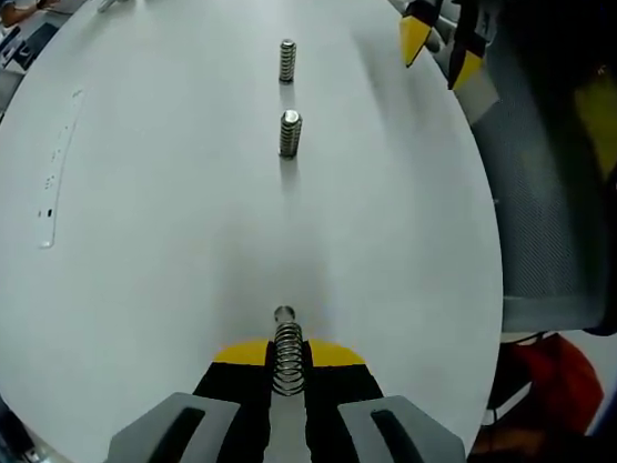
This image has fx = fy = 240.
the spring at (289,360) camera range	3.8 inches
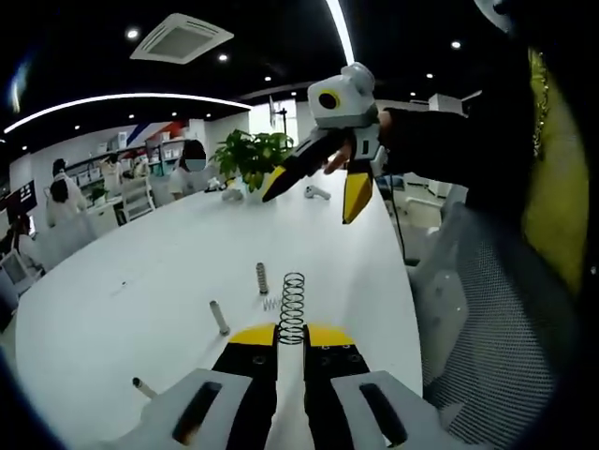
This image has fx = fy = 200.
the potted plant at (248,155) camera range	28.6 inches
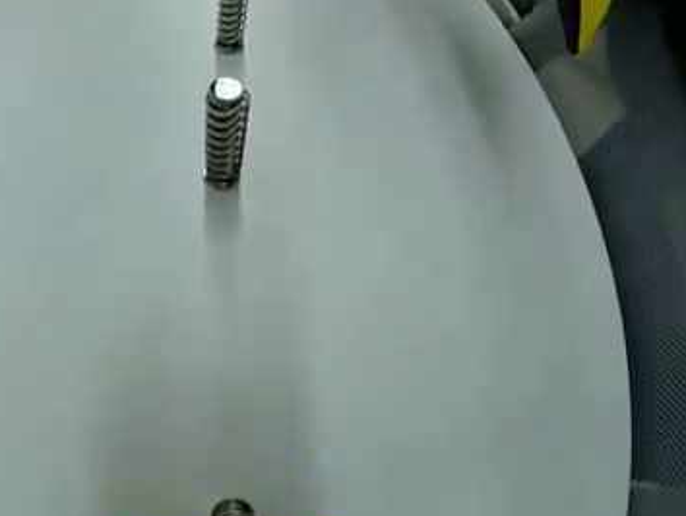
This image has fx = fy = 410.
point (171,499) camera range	4.9 inches
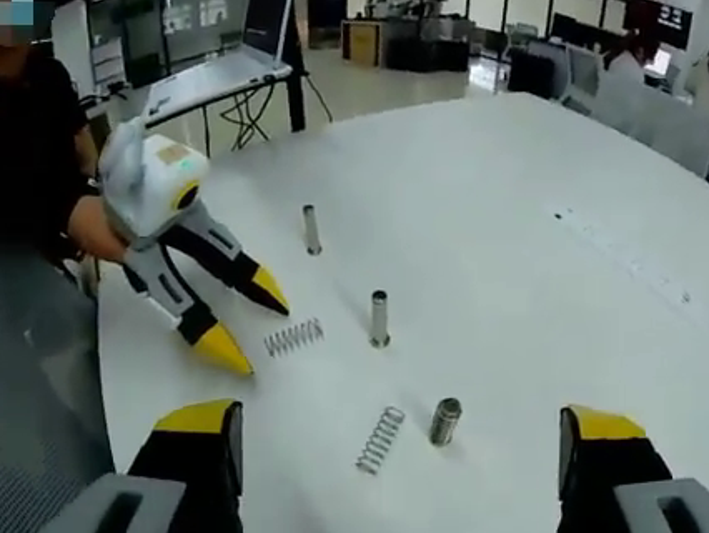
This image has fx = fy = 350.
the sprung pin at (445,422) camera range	7.9 inches
